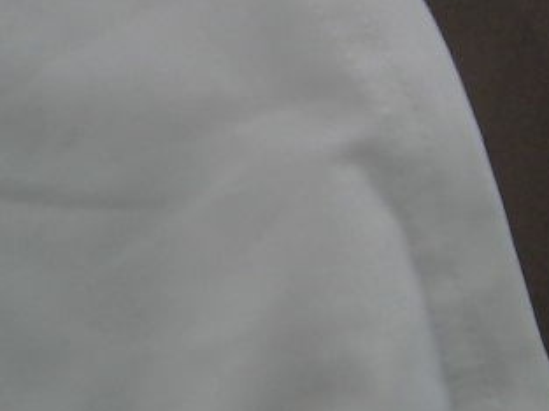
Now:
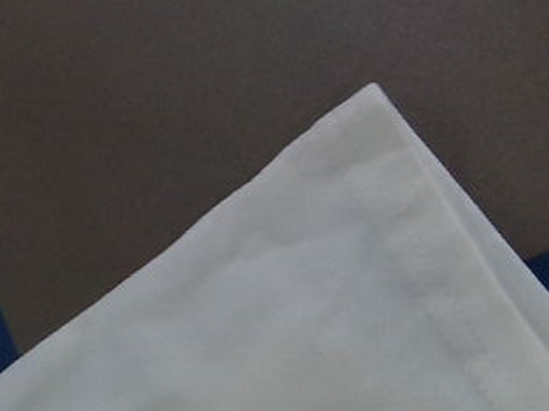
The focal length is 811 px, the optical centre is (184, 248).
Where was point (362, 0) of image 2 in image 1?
out of view
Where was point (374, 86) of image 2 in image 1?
out of view
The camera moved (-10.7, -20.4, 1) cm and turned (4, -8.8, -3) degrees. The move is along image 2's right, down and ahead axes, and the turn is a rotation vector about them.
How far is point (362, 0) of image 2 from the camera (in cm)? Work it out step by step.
Match in image 1: out of view, so can't triangulate
Depth ≈ 22.7 cm
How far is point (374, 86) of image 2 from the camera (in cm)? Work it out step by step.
Match in image 1: out of view, so can't triangulate
Depth ≈ 21.9 cm
